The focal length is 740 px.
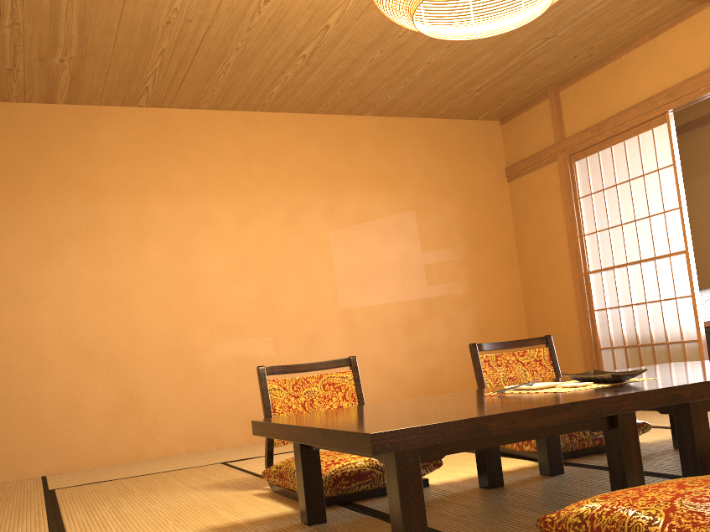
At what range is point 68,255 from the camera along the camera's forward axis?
16.6 feet

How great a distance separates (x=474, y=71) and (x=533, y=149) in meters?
1.13

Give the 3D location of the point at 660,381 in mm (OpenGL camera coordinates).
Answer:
(942, -357, -2277)

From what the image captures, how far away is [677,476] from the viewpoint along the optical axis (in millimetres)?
2554

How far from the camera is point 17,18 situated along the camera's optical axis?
398 centimetres

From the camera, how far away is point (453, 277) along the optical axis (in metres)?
6.24

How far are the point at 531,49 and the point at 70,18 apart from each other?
2.95m

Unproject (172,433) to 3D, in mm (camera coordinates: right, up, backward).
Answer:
(-1273, -1168, -5131)

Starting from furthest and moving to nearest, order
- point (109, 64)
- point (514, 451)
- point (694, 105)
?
1. point (694, 105)
2. point (109, 64)
3. point (514, 451)

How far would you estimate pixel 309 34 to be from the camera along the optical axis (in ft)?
14.9

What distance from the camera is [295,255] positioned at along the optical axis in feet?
18.7

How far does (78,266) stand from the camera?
5.07 meters

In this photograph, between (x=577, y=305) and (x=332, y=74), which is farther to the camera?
(x=577, y=305)

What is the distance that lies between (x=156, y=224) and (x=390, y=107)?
207cm

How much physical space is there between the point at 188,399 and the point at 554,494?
330 cm

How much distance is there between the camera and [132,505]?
321 centimetres

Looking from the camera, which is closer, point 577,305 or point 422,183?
point 577,305

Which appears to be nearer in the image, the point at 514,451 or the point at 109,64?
the point at 514,451

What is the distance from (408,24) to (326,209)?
3145mm

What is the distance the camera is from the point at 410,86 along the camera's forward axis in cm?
560

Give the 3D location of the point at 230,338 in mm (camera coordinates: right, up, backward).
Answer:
(-905, -526, -5404)

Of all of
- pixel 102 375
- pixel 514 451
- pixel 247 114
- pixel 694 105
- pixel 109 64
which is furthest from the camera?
pixel 694 105

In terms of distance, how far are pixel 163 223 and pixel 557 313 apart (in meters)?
3.20
